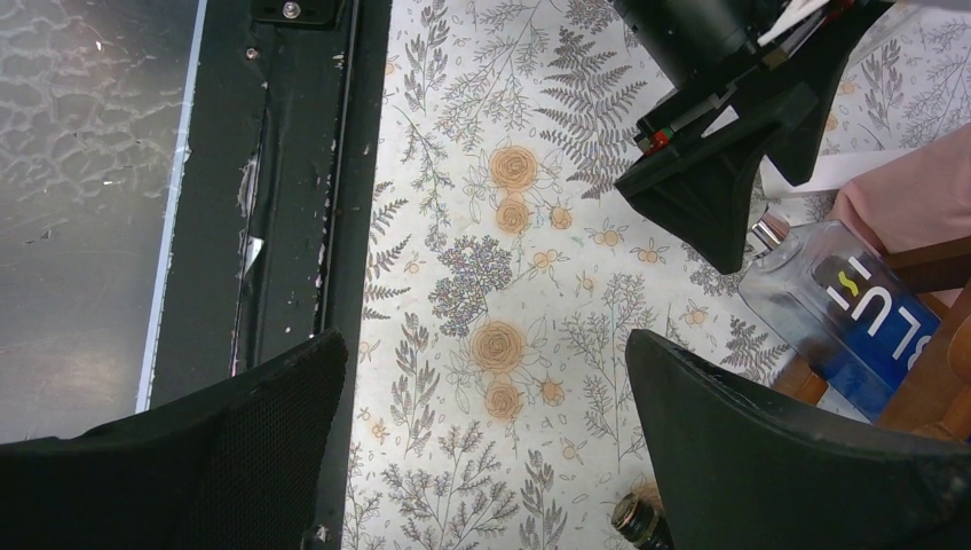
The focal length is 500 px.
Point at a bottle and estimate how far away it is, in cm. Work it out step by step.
Position in the image: (820, 289)
Opposite edges: (792, 346), (877, 257)
Size in pixels = sqrt((877 - 792)**2 + (346 - 257)**2) = 123 px
Physical size ~ 7.8 cm
Distance from the camera = focal length * physical size / size in pixels = 500 * 7.8 / 123 = 31.7 cm
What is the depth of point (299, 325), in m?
0.387
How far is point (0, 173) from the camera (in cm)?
39.4
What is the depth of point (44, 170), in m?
0.395
